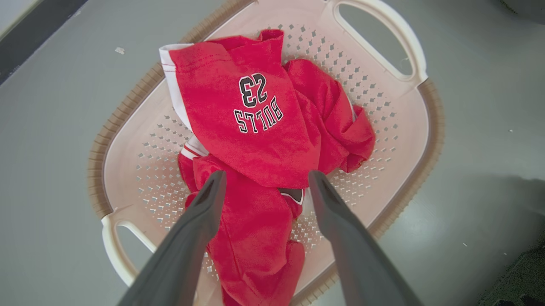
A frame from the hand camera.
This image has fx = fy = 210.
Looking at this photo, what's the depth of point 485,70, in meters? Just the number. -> 0.36
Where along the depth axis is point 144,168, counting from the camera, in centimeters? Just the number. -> 23
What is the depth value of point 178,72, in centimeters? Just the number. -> 18
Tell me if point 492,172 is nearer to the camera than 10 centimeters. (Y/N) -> N
